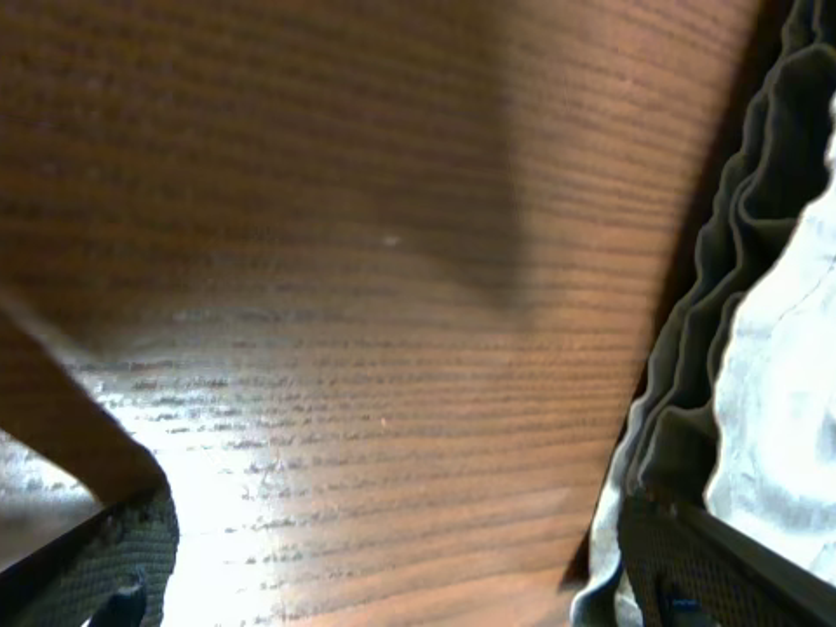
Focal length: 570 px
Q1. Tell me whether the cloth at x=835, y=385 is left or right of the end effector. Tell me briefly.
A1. Right, judging by the image.

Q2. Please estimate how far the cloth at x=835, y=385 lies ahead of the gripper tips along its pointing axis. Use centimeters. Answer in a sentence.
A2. That'd be 6.5 centimetres.

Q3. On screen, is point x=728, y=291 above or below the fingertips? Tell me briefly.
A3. Point x=728, y=291 appears above the fingertips in the photo.

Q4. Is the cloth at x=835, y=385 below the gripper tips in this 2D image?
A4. No.

